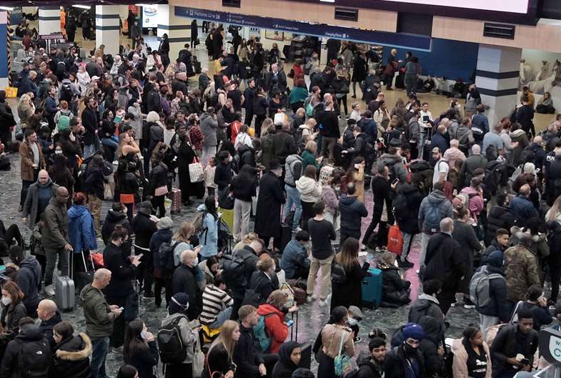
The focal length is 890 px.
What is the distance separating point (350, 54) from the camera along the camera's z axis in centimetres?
2882

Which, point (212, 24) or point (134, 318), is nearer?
point (134, 318)

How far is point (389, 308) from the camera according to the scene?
12.4 m

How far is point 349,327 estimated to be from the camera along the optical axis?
347 inches

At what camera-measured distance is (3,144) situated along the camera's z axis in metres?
19.4

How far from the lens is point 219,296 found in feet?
31.2

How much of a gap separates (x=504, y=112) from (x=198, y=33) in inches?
669

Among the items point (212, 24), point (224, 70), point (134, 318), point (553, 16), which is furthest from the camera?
point (212, 24)

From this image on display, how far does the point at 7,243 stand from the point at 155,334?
2305mm

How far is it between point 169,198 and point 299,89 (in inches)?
312

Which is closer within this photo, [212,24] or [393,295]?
[393,295]

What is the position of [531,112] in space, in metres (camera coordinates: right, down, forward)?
(5.81, -1.77, 20.95)

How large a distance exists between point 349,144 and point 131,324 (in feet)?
30.7

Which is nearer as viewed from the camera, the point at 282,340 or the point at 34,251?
the point at 282,340

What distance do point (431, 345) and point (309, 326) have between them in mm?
3713

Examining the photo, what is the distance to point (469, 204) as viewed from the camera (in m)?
13.4

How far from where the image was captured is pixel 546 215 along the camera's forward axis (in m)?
13.5

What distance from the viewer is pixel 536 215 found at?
39.8ft

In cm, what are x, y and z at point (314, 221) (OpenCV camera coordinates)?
(44, 43, 1156)

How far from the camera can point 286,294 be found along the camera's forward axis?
8935 mm

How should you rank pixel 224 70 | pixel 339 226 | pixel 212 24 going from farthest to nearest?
pixel 212 24 → pixel 224 70 → pixel 339 226

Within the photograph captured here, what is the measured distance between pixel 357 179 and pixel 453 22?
10.2m

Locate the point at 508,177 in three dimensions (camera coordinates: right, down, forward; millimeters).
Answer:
(3878, -181, 15318)
